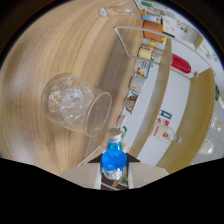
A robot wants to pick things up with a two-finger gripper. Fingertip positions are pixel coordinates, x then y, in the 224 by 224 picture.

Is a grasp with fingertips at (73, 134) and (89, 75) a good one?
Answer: Yes

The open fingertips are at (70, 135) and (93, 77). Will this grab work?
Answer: Yes

